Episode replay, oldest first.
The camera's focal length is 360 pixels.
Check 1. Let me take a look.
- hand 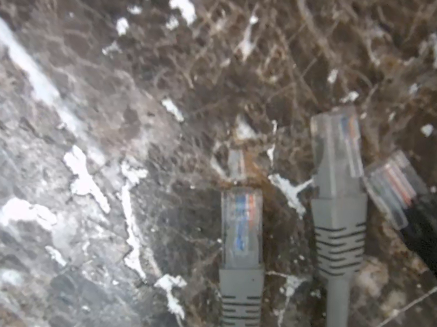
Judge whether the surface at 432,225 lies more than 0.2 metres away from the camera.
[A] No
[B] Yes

[A] No

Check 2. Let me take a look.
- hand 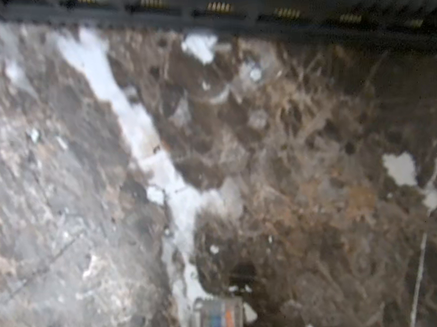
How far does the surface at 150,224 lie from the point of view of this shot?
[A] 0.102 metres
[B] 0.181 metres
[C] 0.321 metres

[A] 0.102 metres

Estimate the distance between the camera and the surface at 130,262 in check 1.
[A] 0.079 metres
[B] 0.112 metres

[B] 0.112 metres

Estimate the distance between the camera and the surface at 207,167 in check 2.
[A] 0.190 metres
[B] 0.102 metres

[B] 0.102 metres

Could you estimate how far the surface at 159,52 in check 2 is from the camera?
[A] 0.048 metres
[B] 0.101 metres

[B] 0.101 metres

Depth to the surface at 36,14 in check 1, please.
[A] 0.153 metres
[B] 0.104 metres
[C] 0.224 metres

[B] 0.104 metres

